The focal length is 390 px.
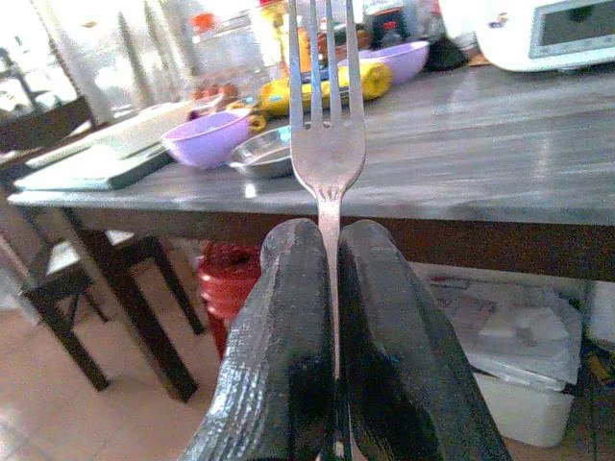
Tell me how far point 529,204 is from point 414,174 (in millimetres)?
115

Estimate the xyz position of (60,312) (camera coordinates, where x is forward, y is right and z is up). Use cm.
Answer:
(107.5, -68.0, -24.3)

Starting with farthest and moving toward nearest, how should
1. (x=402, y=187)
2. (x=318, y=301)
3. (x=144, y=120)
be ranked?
(x=144, y=120), (x=402, y=187), (x=318, y=301)

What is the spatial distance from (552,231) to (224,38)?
998mm

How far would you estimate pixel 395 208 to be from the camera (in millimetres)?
344

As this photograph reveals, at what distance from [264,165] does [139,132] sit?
1.287 ft

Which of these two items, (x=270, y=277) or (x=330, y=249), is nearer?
(x=270, y=277)

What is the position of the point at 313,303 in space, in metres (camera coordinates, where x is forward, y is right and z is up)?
(0.064, 0.001, -0.013)

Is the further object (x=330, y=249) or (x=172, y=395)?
(x=172, y=395)

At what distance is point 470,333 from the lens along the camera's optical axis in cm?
74.4

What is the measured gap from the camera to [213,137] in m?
0.538

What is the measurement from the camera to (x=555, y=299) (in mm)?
748

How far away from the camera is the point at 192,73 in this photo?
3.805 feet

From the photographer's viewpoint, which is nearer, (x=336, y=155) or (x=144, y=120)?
(x=336, y=155)

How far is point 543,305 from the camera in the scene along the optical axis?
746 millimetres

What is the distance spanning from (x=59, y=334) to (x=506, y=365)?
1.119 metres

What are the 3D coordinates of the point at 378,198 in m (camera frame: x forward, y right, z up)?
(0.356, 0.065, 0.024)

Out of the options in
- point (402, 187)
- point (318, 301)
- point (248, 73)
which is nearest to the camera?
point (318, 301)

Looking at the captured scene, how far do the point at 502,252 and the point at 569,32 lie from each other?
38.9 centimetres

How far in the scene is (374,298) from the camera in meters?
0.066

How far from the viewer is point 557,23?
1.739 feet

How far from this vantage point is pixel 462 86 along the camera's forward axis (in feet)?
2.046

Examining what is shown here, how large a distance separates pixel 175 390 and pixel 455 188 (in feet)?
3.223
